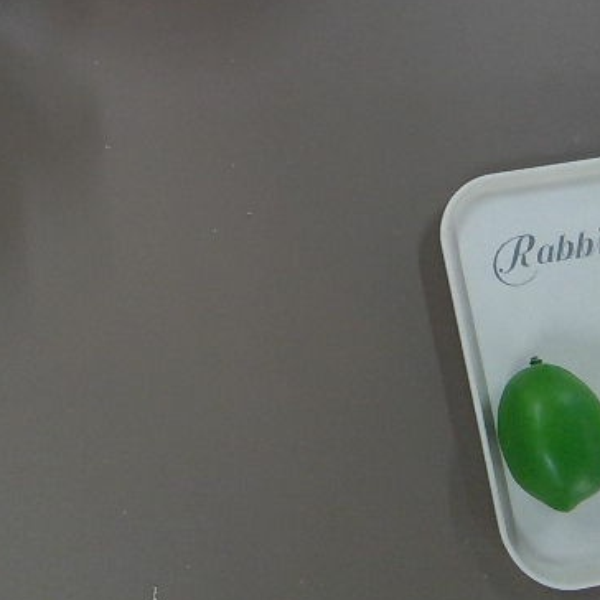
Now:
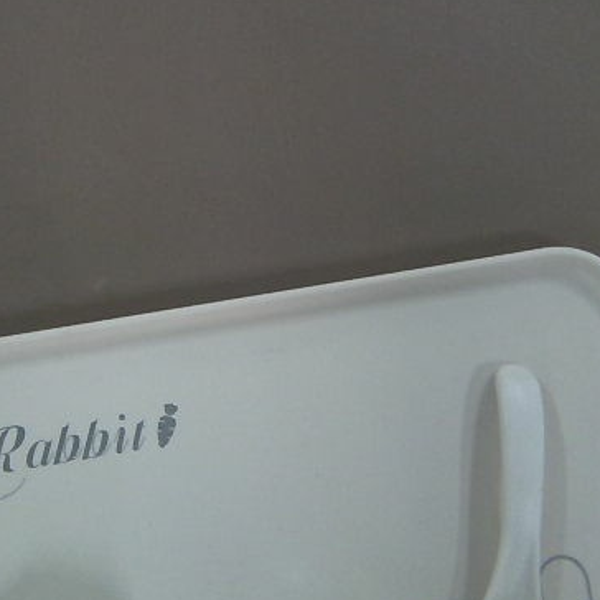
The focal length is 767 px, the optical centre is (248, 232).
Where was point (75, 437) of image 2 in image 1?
[569, 243]
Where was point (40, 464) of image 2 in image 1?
[547, 261]
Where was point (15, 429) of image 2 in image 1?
[528, 237]
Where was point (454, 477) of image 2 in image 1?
out of view
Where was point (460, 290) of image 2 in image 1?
out of view
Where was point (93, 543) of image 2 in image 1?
[589, 315]
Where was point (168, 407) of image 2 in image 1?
out of view
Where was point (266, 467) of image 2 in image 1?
out of view
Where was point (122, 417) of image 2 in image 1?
out of view
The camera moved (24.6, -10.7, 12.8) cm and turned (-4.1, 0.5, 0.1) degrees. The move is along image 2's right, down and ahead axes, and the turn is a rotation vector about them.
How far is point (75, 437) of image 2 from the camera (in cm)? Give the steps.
Same point in image 1: (569, 243)
Lens distortion: small
Without the rotation = (569, 243) rotated by (4.1, -0.5, -0.1) degrees = (562, 188)
Disparity in x = 562 - 75 = 487 px
Pixels from centre = 562 - 248 = 314 px
Depth = (focal length · move right - pixels from centre · move ahead) / disparity = (767 · 24.6 - 314 · 12.8) / 487 = (18868.2 - 4019.2) / 487 = 14849 / 487 = 30.5 cm
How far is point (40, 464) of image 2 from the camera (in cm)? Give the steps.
Same point in image 1: (547, 261)
Lens distortion: small
Without the rotation = (547, 261) rotated by (4.1, -0.5, -0.1) degrees = (539, 206)
Disparity in x = 539 - 40 = 499 px
Pixels from centre = 539 - 248 = 291 px
Depth = (focal length · move right - pixels from centre · move ahead) / disparity = (767 · 24.6 - 291 · 12.8) / 499 = (18868.2 - 3724.8) / 499 = 15143.4 / 499 = 30.3 cm
